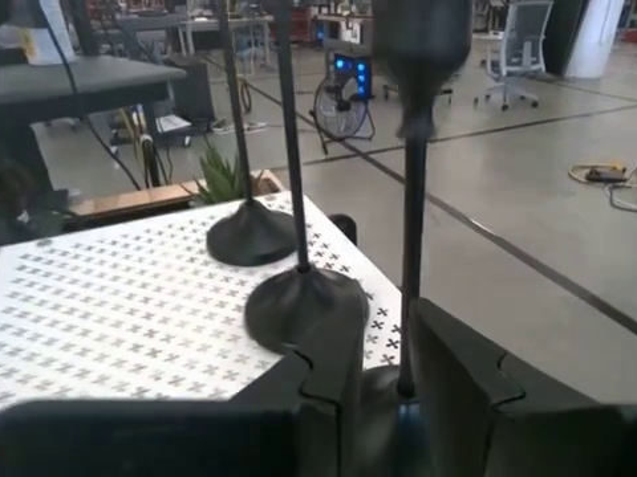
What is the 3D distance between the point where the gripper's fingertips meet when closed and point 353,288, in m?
0.14

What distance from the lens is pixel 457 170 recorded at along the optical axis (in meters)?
2.98

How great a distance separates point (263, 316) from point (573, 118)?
457.6 cm

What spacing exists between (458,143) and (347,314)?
362.0 cm

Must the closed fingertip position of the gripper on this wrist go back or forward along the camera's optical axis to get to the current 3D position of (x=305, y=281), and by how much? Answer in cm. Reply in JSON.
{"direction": "forward", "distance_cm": 11.8}

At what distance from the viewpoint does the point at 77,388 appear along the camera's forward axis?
205 millimetres

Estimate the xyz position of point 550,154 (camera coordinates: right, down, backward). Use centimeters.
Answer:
(175.3, -63.7, -314.9)

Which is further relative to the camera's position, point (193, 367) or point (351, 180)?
point (351, 180)

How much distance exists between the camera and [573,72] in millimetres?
4984

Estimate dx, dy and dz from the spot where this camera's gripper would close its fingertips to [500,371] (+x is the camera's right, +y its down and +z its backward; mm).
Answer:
(11, 2, 43)

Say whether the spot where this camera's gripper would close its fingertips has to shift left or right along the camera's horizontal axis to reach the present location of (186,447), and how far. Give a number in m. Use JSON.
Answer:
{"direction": "left", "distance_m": 0.028}

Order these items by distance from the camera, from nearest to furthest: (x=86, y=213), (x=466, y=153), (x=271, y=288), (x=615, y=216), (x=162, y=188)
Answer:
1. (x=271, y=288)
2. (x=86, y=213)
3. (x=162, y=188)
4. (x=615, y=216)
5. (x=466, y=153)

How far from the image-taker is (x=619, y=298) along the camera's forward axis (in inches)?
68.06

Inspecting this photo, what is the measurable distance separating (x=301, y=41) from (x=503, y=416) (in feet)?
20.08

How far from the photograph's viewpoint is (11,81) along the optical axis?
0.96 metres

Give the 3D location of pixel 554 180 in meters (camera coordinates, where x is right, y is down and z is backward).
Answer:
(1.560, -0.382, -2.753)

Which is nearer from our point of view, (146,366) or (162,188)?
(146,366)

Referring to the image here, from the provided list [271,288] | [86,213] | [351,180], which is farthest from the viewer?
[351,180]

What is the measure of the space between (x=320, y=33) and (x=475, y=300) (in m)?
4.56

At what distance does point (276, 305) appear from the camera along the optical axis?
22.7 cm

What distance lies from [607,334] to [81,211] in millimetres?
1744

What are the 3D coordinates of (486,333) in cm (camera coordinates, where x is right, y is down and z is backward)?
(64.7, 36.5, -161.7)

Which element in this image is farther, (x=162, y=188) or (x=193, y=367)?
(x=162, y=188)

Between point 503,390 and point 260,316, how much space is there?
178 mm

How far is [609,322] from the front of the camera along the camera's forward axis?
5.283ft

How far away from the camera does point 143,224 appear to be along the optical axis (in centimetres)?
34.5

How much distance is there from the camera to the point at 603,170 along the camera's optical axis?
2791 millimetres
